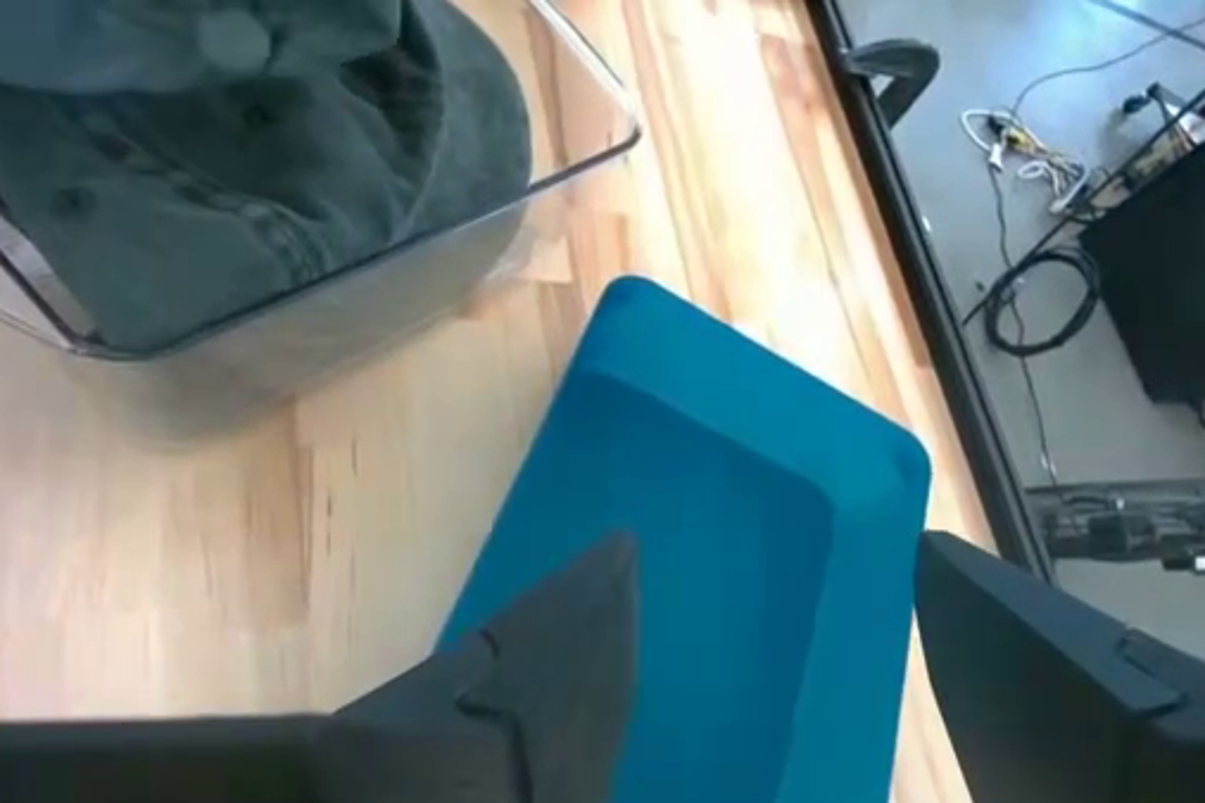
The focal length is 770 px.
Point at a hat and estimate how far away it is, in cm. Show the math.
Position in the image: (412, 143)
Edges: (16, 225), (528, 129)
Span in the image = √((528 - 16)² + (225 - 129)²) = 521 px
Actual span ≈ 18.1 cm
Depth = focal length · actual span / span in the image = 770 · 18.1 / 521 = 26.8 cm
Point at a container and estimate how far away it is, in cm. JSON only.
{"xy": [448, 260], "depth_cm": 32.4}
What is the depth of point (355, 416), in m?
0.33
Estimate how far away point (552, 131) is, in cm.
45.5
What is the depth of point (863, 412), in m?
0.39
